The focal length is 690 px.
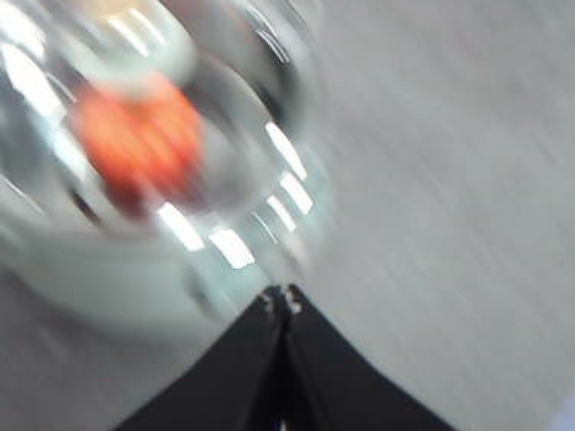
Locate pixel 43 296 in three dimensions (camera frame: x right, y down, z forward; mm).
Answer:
(-179, 59, 515)

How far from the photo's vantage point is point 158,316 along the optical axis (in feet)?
1.527

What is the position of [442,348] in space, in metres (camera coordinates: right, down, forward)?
(0.111, 0.095, 0.508)

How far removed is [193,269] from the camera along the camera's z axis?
416 millimetres

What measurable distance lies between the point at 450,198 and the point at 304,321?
475 mm

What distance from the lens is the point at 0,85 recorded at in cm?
46.2

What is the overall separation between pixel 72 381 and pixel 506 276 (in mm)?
326

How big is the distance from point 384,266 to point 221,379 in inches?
17.75

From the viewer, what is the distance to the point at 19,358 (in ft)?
1.620

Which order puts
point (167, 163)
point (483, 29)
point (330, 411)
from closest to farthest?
point (330, 411) < point (167, 163) < point (483, 29)

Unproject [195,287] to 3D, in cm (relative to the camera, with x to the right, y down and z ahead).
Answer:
(-5.7, 4.4, 43.3)

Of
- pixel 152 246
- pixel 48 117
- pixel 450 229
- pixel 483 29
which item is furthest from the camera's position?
pixel 483 29

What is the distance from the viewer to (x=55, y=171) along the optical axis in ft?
1.645

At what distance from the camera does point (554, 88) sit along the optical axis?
2.072 feet

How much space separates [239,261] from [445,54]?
0.332m

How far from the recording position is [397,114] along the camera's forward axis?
61.2 centimetres

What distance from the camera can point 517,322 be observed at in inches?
20.45

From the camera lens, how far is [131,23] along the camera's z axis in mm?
389

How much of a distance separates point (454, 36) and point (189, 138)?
318mm

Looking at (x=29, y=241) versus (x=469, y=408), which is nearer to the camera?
(x=29, y=241)

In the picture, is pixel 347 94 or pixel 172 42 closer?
pixel 172 42

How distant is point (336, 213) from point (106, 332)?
197 millimetres

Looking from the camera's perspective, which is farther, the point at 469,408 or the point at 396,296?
the point at 396,296
